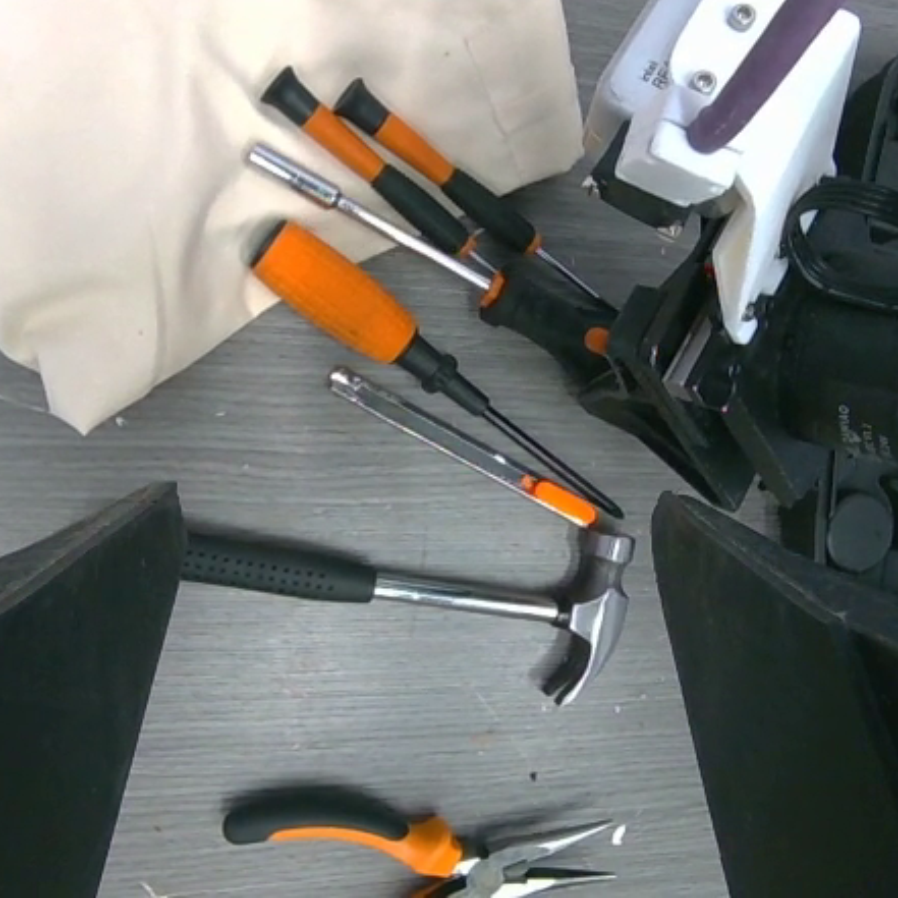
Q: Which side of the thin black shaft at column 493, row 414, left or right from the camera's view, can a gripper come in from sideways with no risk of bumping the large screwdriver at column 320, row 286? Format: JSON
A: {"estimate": "right"}
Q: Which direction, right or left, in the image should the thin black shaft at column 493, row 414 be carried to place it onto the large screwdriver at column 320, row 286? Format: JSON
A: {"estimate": "left"}
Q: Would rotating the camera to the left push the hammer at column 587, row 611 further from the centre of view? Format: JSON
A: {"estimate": "yes"}
